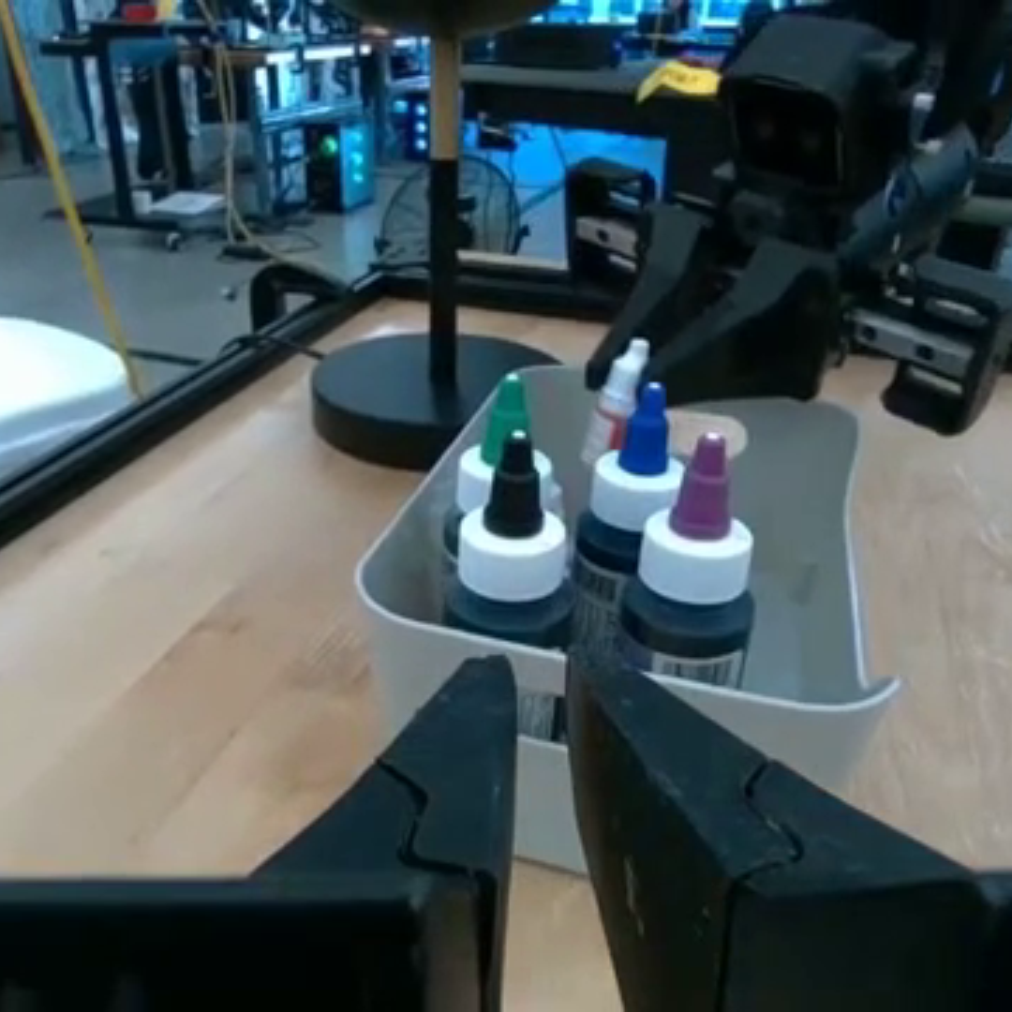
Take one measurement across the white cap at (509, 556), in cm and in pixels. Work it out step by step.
Physical size ≈ 2.8 cm
Edges: (458, 552), (567, 561)
Size in pixels = sqrt((567 - 458)^2 + (561 - 552)^2) = 109 px
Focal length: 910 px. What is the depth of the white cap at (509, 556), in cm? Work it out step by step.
Depth = focal length * physical size / size in pixels = 910 * 2.8 / 109 = 23.4 cm
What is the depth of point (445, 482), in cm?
29.7
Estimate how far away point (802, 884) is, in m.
0.054
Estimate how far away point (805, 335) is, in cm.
32.0
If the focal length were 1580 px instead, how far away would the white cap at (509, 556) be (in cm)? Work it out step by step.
Depth = focal length * physical size / size in pixels = 1580 * 2.8 / 109 = 40.6 cm
